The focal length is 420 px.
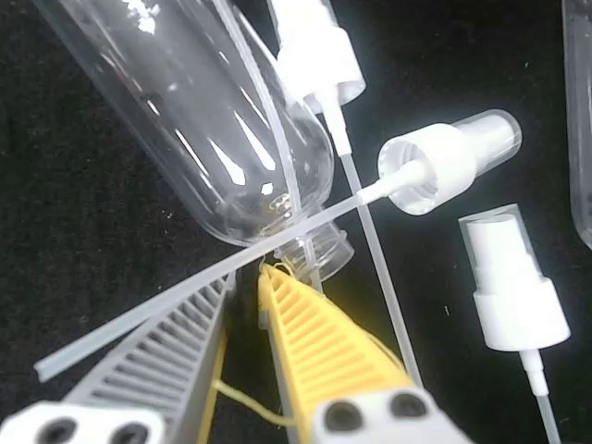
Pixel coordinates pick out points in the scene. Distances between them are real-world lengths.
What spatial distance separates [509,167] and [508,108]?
0.021m

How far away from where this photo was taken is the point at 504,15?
151 millimetres

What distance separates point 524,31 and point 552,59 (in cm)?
1.4

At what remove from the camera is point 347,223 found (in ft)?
0.461

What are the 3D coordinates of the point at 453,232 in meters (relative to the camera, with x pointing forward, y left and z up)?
(0.143, -0.057, -0.005)

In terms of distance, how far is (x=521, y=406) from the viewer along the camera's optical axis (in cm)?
14.0

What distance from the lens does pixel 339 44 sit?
126 millimetres

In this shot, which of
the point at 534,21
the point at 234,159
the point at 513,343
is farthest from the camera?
the point at 534,21

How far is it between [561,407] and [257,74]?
146 millimetres

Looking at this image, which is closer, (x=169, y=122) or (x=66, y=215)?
(x=169, y=122)

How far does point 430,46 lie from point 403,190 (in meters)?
0.058

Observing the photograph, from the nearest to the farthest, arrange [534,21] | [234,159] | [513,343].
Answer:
[234,159]
[513,343]
[534,21]

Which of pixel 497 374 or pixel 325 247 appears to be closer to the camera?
pixel 325 247

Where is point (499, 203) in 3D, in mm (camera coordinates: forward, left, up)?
(145, -73, 5)

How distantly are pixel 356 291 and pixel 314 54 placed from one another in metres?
0.076

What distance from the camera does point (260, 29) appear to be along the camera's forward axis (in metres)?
0.143

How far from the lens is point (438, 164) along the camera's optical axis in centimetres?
11.6

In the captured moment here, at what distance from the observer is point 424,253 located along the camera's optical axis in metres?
0.142

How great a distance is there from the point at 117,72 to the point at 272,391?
0.341ft

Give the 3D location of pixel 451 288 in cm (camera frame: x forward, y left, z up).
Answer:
(14.2, -5.6, -2.4)

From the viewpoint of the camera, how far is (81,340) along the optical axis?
0.130 m

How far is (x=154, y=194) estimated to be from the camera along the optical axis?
137 mm
